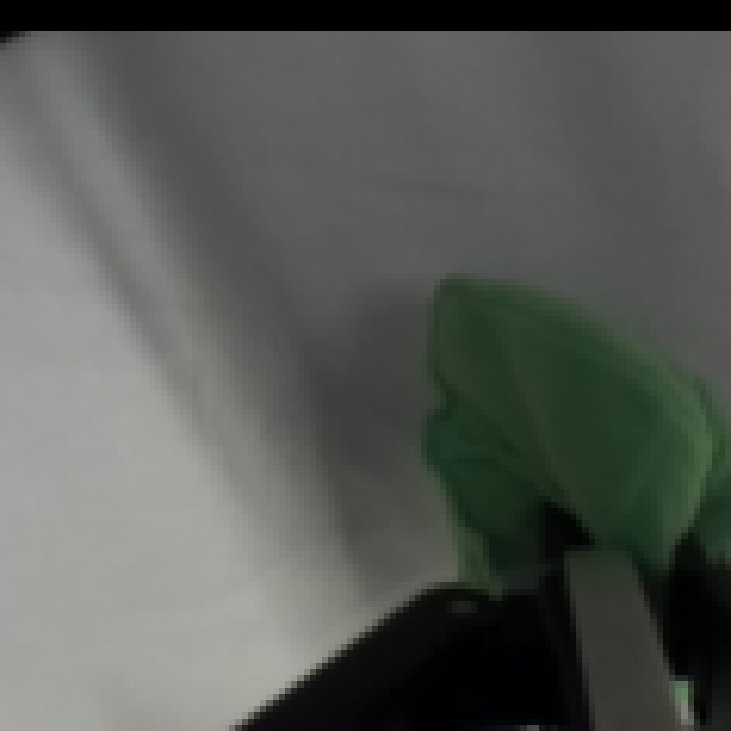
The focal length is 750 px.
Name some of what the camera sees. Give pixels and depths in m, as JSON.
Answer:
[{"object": "green triangle", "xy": [585, 449], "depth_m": 0.120}]

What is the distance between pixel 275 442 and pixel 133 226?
0.183 feet

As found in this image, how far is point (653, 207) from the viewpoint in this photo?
160 millimetres

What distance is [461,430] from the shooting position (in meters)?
0.14

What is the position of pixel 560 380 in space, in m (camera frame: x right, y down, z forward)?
(0.033, 0.003, 0.124)

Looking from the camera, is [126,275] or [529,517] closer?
[529,517]

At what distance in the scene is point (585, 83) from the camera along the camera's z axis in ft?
0.52

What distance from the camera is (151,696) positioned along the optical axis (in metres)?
0.19

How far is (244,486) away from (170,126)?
8.0cm

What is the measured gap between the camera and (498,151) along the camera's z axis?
16.2cm

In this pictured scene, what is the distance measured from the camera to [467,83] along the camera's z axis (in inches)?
6.33

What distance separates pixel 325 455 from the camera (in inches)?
6.91

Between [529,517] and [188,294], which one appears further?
[188,294]

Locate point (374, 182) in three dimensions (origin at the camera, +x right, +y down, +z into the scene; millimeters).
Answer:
(3, -39, 166)

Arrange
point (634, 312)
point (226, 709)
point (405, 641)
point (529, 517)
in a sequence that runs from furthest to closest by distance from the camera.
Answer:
point (226, 709) → point (634, 312) → point (529, 517) → point (405, 641)

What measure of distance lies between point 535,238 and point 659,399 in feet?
0.19

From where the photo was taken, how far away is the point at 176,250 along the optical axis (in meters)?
0.17

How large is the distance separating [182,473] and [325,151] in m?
0.08
